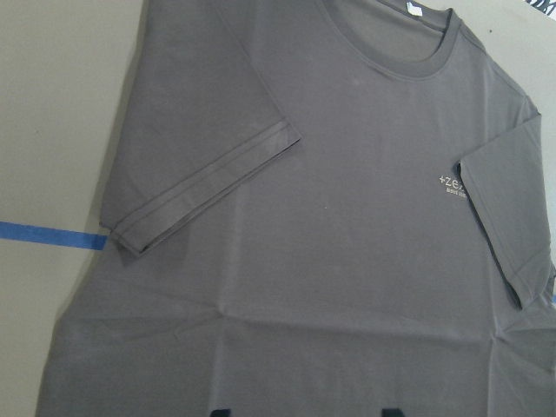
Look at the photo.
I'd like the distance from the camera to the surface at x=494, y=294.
42.2cm.
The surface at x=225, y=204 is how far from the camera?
30.7cm.
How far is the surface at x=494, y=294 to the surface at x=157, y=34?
40.4cm.
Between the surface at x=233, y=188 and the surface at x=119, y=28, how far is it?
14.4cm.
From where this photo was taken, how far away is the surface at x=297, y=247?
32.9cm.
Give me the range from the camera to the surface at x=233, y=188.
31.2cm.
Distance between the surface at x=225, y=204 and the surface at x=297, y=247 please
6.9cm.
